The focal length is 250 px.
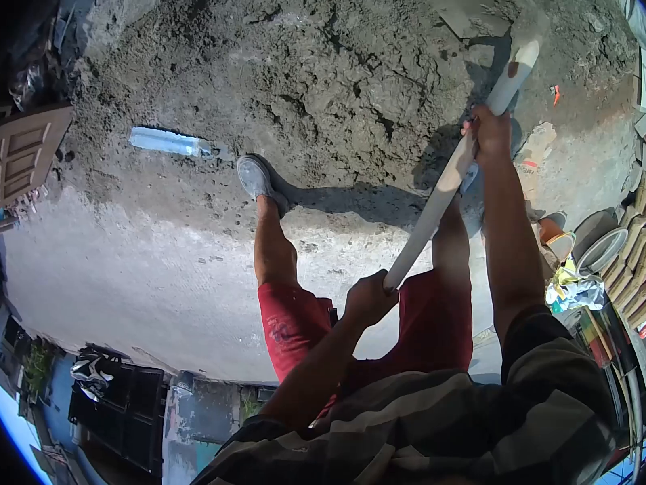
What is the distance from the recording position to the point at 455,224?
0.80 metres

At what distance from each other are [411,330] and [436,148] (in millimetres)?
594

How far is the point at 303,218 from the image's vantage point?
41.02 inches

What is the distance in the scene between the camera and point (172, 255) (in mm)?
1199

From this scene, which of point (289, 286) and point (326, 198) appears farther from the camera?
point (326, 198)

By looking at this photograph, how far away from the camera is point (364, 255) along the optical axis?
1.21 meters

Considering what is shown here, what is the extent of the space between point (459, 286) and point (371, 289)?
1.050 feet

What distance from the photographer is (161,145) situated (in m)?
0.76

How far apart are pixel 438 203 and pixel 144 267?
1.61 meters

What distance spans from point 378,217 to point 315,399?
2.663 ft

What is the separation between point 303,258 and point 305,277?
14.5cm

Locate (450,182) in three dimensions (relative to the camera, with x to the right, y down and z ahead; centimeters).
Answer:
(21.7, -10.3, 37.6)

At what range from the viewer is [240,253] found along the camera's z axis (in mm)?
1171

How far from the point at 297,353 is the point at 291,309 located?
0.321 ft

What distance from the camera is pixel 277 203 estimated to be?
902mm

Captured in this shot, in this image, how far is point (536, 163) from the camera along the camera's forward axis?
2.691ft

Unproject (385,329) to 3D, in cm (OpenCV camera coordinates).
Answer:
(45.4, 64.2, 171.3)

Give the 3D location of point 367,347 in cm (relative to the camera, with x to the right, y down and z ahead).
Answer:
(31.1, 75.6, 165.8)

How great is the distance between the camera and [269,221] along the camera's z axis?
806mm
